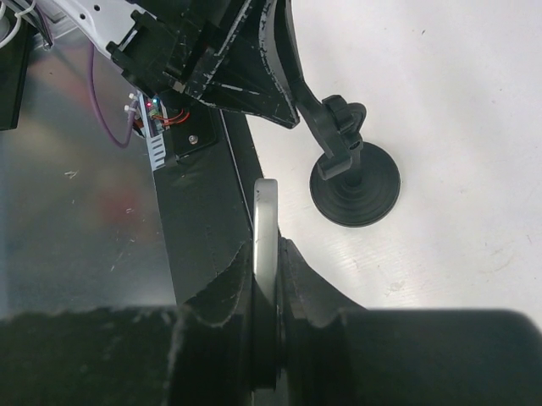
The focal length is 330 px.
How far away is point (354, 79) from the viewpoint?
1.501ft

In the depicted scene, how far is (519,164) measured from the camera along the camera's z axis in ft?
1.242

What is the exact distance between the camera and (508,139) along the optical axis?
15.26 inches

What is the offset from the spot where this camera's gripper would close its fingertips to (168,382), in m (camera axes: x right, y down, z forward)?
(-0.010, 0.001, -0.115)

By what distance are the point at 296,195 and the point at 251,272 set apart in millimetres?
340

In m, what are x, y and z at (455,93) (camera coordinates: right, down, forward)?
(0.233, -0.145, 0.416)

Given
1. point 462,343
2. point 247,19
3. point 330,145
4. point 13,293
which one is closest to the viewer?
point 462,343

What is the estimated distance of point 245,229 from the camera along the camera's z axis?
0.448 metres

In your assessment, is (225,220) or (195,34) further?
(225,220)

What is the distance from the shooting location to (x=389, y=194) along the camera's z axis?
1.326 ft

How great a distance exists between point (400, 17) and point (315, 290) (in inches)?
19.69

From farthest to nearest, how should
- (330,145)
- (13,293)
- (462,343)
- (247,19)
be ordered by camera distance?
(13,293)
(330,145)
(247,19)
(462,343)

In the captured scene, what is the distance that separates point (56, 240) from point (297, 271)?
55.7 centimetres

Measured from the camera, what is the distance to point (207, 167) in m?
0.485

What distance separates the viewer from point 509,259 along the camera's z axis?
0.361 m

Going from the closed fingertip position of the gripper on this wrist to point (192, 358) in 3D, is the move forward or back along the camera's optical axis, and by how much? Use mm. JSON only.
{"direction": "back", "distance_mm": 105}

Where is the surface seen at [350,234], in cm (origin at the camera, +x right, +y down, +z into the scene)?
(9.8, 3.4, 41.3)

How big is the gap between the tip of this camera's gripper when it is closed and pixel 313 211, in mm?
288

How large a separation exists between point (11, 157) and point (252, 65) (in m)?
0.605

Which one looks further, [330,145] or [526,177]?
[526,177]

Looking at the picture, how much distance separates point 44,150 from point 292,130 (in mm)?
448

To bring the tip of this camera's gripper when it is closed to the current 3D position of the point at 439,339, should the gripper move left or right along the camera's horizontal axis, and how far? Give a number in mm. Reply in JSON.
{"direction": "right", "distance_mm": 18}

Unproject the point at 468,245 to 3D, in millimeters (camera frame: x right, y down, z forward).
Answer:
(225, 44, 374)

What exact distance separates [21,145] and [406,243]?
67.0 cm

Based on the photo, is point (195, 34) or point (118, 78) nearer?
point (195, 34)

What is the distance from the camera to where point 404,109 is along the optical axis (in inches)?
16.90

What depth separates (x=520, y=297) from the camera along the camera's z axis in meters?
0.350
